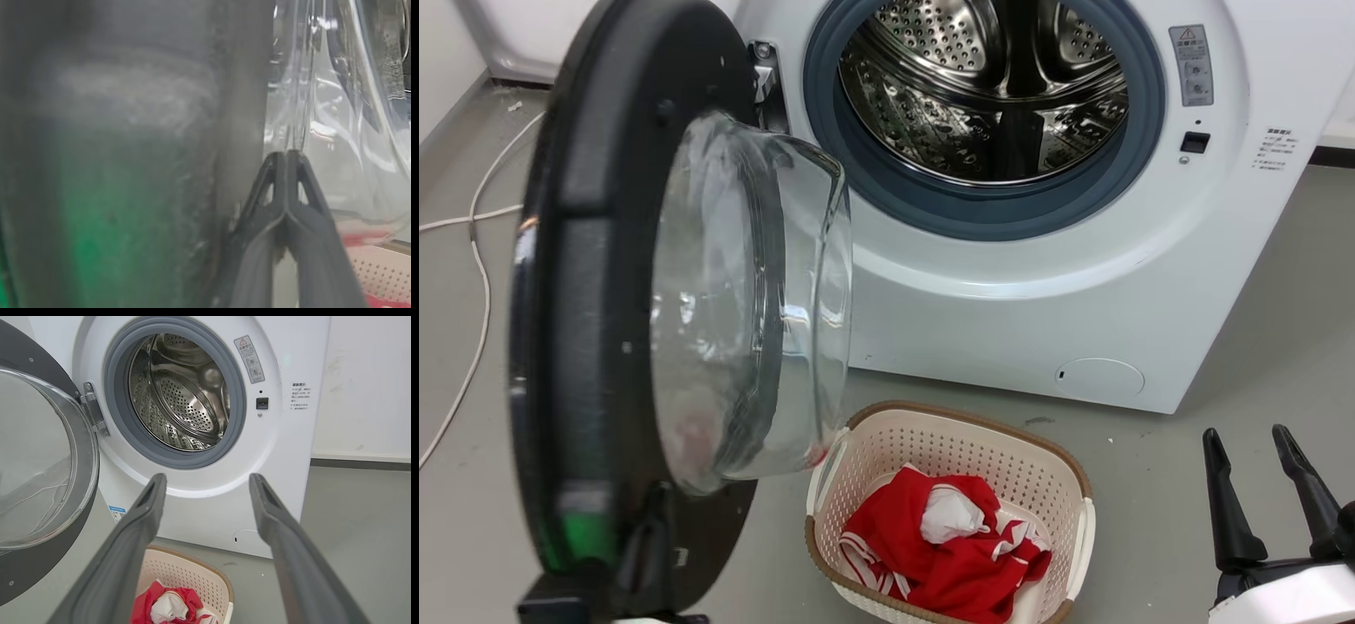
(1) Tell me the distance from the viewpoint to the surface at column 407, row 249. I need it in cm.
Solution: 48.7 cm
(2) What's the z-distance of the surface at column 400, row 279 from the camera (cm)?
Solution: 51.9 cm
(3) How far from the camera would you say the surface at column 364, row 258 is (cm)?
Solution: 52.9 cm
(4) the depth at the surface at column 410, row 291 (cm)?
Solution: 51.8 cm
